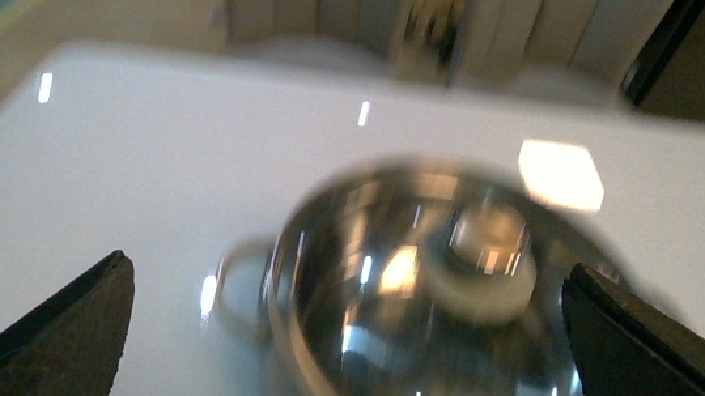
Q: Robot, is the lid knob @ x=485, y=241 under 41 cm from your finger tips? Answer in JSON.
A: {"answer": true}
